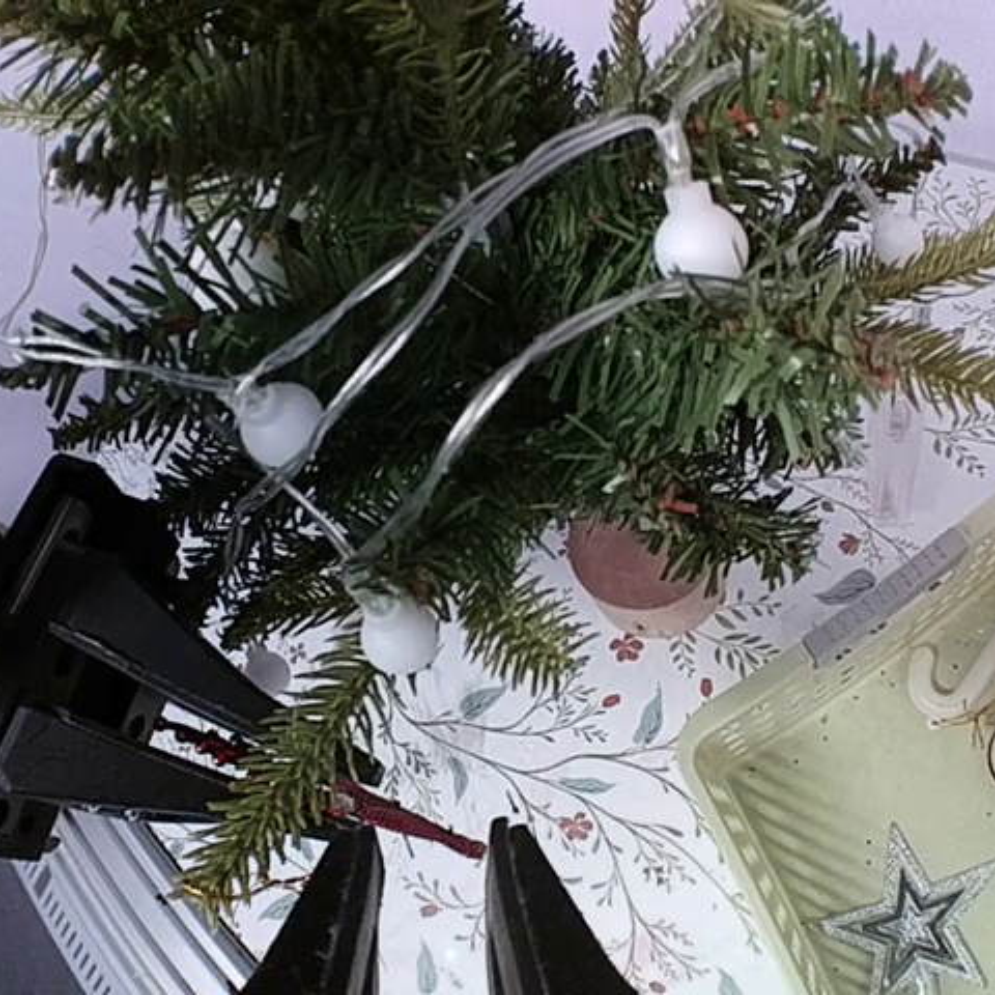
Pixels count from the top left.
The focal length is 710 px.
Q: If I rotate the picture 90 degrees clockwise, is the gripper below or above the silver star @ (911,933)?
A: above
Q: If the wrist turned the camera away from the silver star @ (911,933), would it be turning left or right?
A: left
